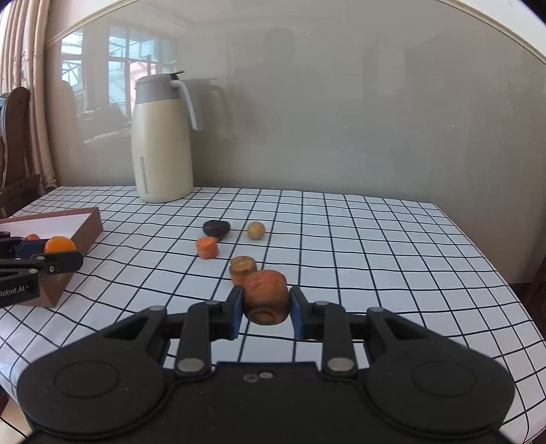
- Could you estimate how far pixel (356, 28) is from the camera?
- approximately 0.398m
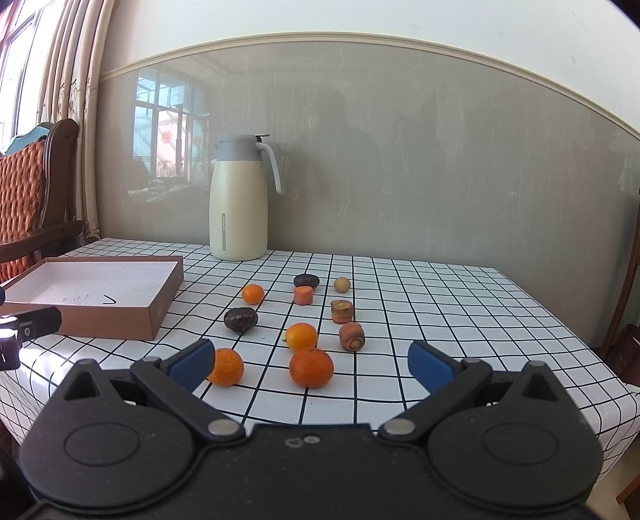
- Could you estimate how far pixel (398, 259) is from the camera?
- approximately 0.727m
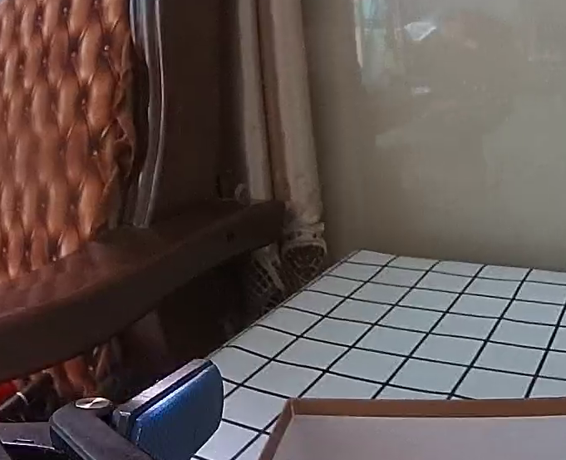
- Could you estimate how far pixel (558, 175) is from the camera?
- approximately 0.558m
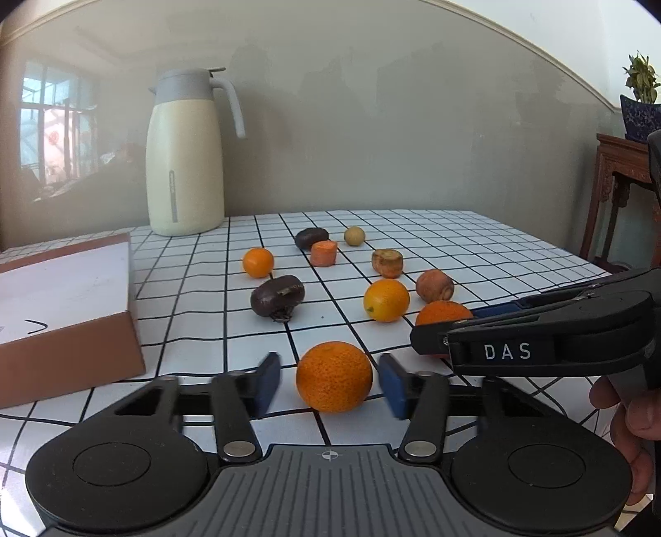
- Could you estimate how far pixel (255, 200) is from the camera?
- approximately 0.587m
